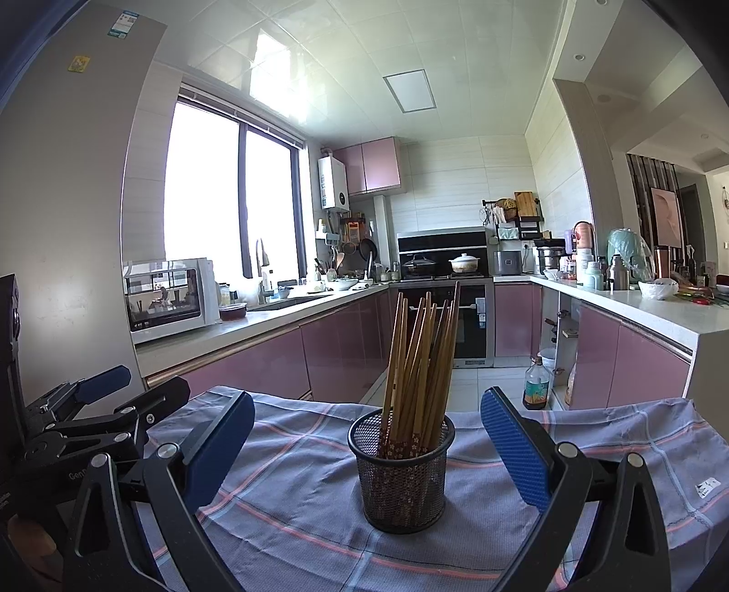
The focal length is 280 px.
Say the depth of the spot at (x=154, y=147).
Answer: 0.9m
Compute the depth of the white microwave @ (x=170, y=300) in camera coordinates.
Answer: 0.8m
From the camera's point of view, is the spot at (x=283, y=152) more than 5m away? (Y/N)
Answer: N
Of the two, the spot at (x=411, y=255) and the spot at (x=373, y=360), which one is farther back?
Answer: The spot at (x=411, y=255)
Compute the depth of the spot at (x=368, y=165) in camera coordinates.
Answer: 2.6m
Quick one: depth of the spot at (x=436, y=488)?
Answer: 0.2m
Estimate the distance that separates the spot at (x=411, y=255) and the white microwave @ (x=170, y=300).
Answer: 2.3m
